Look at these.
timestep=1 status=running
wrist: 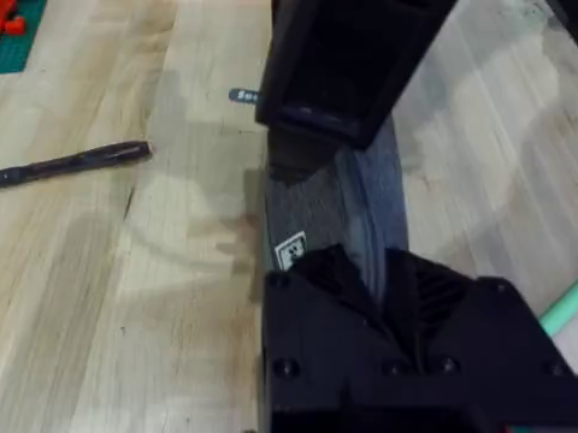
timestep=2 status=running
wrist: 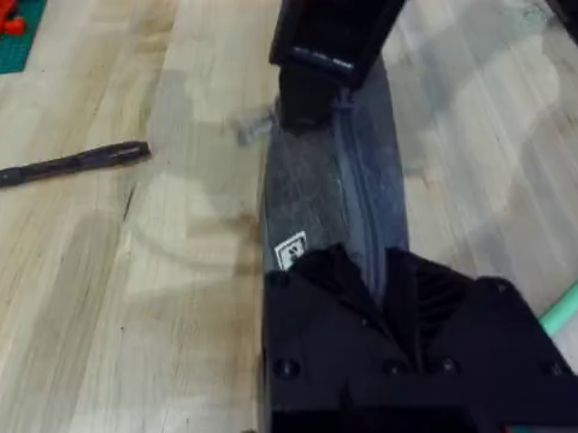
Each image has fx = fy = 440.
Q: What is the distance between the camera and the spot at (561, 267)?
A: 28.3 cm
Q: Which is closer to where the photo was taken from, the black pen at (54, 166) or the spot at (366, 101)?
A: the spot at (366, 101)
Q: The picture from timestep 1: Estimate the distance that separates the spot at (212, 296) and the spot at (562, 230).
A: 23.0 cm
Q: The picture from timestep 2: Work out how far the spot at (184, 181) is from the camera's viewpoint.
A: 31.5 cm
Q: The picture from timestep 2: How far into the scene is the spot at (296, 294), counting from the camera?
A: 14.2 cm
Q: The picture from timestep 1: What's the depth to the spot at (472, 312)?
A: 13.2 cm
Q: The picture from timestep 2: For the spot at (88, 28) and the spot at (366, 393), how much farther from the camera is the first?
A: 33.5 cm
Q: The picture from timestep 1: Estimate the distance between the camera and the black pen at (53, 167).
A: 31.1 cm
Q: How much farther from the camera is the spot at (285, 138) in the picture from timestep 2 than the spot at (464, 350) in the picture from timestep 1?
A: 12.5 cm
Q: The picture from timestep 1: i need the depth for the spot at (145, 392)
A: 22.7 cm
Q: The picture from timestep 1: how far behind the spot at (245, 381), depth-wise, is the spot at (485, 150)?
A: 10.9 cm
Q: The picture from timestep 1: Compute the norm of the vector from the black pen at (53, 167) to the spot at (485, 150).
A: 32.2 cm
